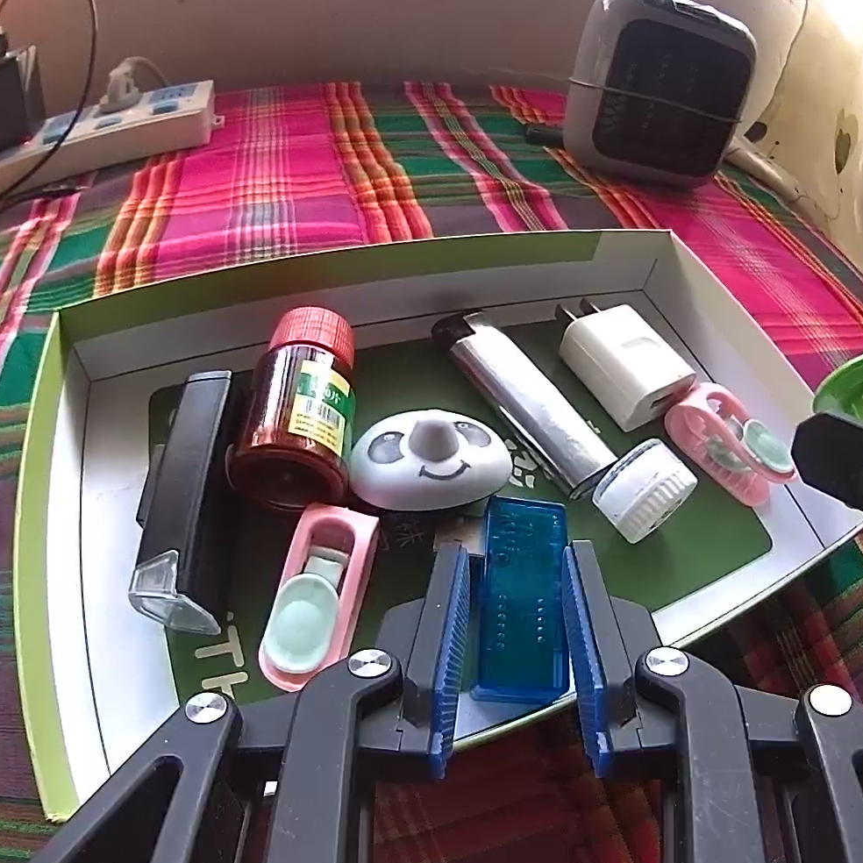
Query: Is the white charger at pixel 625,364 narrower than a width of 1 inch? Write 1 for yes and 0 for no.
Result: 0
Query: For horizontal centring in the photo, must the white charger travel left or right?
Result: left
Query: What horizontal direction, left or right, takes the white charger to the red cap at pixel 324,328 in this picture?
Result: left
